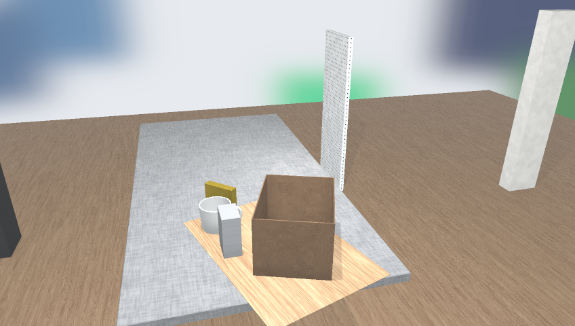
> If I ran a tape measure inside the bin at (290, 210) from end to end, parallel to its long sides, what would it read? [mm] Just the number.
250
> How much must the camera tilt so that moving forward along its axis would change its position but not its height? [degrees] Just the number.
24
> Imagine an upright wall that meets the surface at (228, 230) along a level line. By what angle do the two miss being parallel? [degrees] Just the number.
0
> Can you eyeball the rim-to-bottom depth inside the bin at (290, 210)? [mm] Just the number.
166
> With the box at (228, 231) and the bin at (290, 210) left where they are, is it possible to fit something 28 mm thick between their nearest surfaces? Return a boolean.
true
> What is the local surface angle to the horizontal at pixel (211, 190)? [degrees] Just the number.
90
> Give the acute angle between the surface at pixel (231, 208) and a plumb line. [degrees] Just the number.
90
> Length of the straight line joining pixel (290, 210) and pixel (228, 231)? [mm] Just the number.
240
